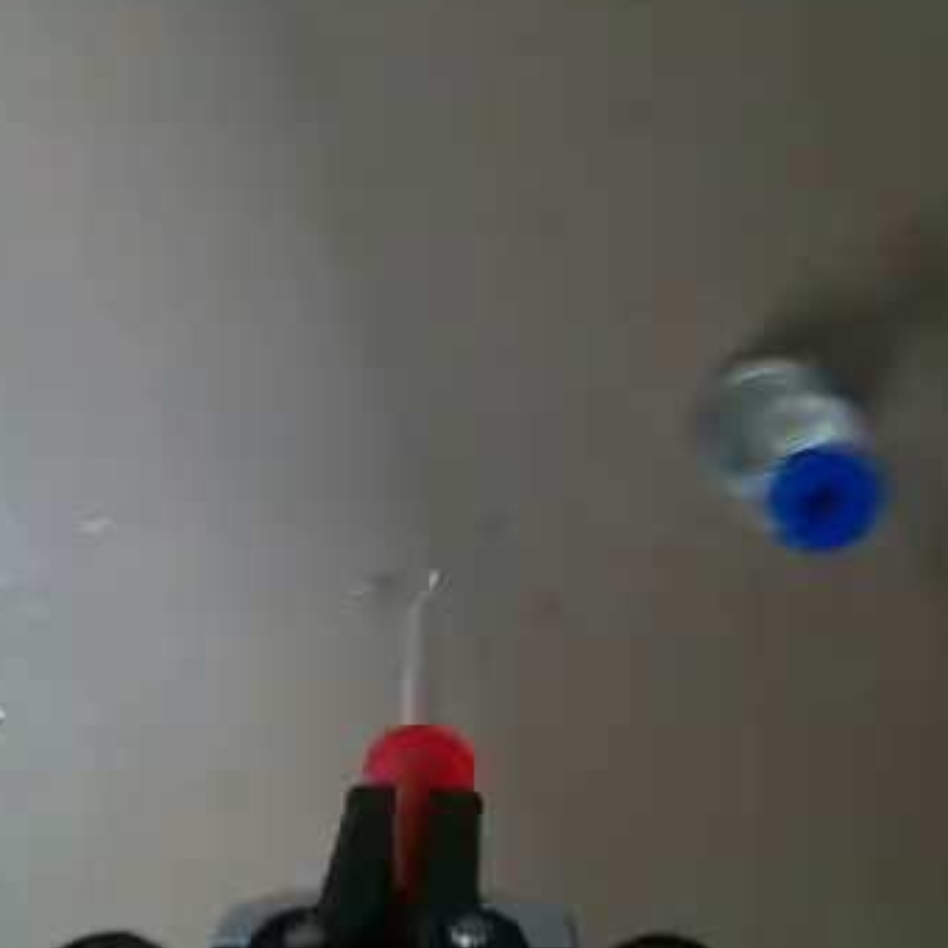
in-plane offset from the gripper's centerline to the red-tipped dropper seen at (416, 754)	0.001 m left; 0.010 m up
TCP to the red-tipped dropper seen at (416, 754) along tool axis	0.008 m
